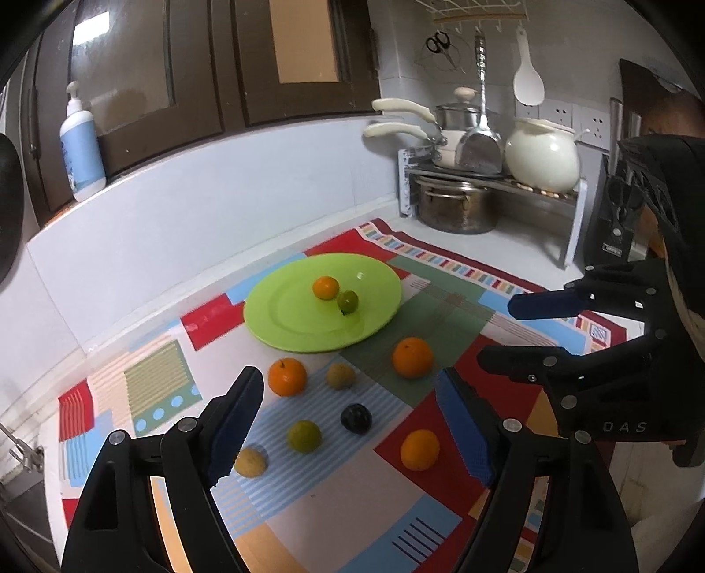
- How far into the scene is point (508, 100), counting from the camera? I need it in m. Roughly is fine.
- Point (508, 100) sits about 0.43 meters away.
- For this image, determine the depth of point (368, 521). I need it in m. Roughly is fine.
- Approximately 0.15 meters.
- Of point (567, 187) and point (487, 445), which lies nearer to the camera?
- point (487, 445)
